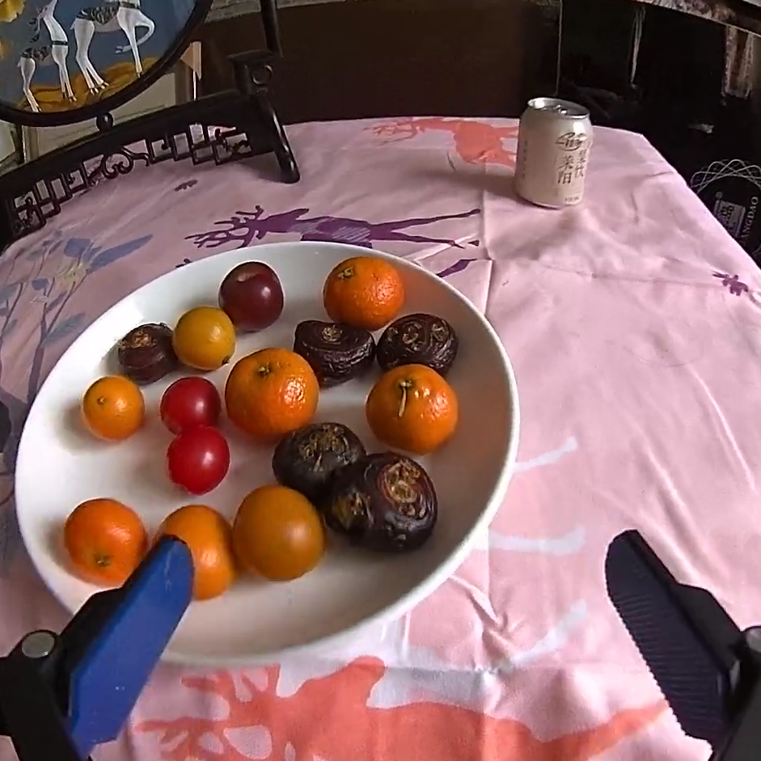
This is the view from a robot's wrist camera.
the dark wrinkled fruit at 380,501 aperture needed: 4 cm
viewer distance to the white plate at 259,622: 18 cm
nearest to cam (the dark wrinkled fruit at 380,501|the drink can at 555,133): The dark wrinkled fruit
